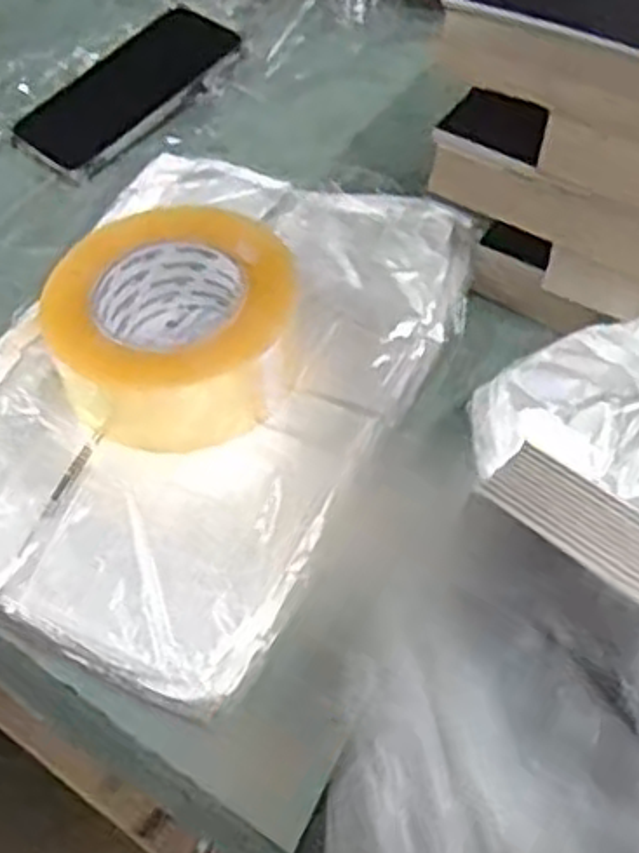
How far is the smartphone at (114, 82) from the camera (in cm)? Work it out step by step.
Edges: (36, 157), (220, 23)
Real size parallel to the image plane: about 15.8 cm
Apparent size = sqrt((220 - 36)^2 + (157 - 23)^2) = 228 px
Focal length: about 1010 px
Depth = focal length * real size / apparent size = 1010 * 15.8 / 228 = 70.0 cm
